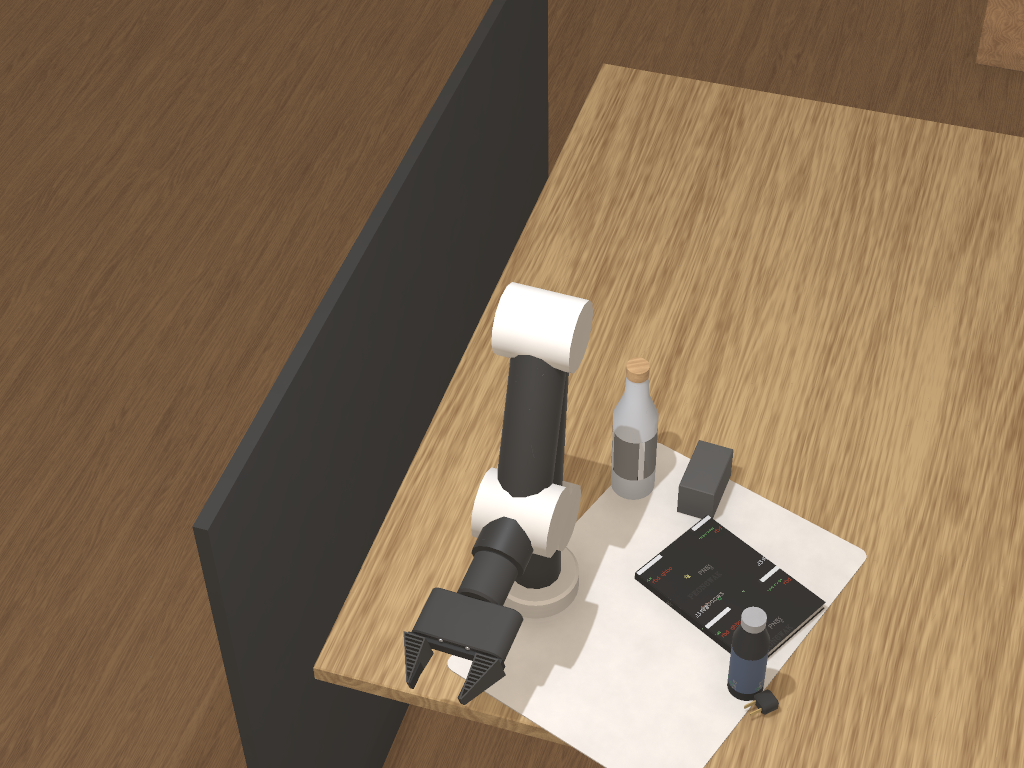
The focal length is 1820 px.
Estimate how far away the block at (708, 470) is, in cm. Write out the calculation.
True span: about 10.4 cm
Edges: (690, 515), (719, 445)
Apparent span = sqrt((719 - 690)^2 + (515 - 445)^2) = 76 px
Depth = focal length * true span / apparent span = 1820 * 10.4 / 76 = 249.1 cm
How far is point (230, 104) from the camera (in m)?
4.479
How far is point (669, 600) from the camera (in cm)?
234.8
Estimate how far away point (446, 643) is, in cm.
205.1
